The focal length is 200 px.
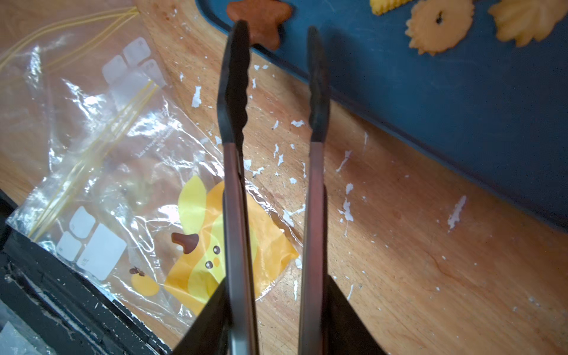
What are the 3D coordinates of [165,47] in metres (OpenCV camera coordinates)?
(-0.110, -0.116, 0.196)

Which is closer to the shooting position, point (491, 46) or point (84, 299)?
point (491, 46)

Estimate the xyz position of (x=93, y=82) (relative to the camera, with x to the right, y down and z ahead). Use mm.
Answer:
(-189, -86, 204)

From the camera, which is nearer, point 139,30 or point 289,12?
point 289,12

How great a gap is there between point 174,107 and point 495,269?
32.2 centimetres

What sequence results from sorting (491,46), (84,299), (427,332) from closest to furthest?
(491,46) < (427,332) < (84,299)

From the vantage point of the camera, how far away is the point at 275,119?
0.186 metres

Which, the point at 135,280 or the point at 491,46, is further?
the point at 135,280

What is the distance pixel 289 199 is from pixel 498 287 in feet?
0.629

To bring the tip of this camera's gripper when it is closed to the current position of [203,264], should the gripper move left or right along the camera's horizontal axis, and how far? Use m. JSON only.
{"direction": "left", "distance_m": 0.071}

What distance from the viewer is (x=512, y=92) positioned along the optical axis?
154 millimetres

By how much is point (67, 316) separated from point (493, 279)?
45.5 centimetres

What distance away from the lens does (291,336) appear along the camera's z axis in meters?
0.203

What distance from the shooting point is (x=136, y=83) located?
0.201 metres

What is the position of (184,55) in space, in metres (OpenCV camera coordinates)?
(-0.091, -0.107, 0.194)

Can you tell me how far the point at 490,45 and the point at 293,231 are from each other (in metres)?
0.211

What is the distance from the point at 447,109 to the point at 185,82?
23.5cm

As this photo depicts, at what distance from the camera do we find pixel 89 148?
0.191m

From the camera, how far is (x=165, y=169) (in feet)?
0.658

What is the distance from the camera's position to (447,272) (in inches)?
6.92

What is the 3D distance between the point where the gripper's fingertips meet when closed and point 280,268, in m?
0.096

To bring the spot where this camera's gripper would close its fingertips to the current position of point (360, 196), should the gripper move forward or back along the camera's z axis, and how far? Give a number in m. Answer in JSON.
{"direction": "forward", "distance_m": 0.086}

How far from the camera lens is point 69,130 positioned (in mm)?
193

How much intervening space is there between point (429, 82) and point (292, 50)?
0.116 m

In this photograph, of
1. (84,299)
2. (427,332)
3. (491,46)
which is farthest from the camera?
(84,299)

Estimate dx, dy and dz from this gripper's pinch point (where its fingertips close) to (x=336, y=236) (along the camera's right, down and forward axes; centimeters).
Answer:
(5.5, 0.5, 9.2)

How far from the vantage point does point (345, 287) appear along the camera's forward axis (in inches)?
7.50
